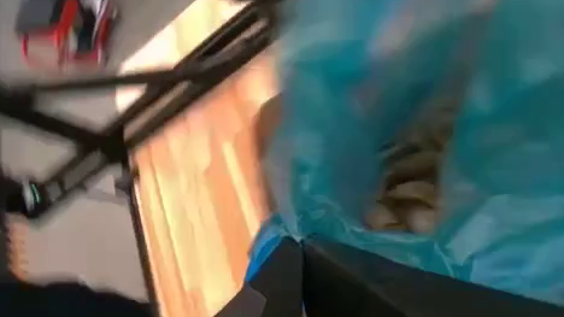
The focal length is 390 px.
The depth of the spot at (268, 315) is 6.2 cm.
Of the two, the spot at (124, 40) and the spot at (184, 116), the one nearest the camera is the spot at (184, 116).
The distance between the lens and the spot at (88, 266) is 182.0 cm.
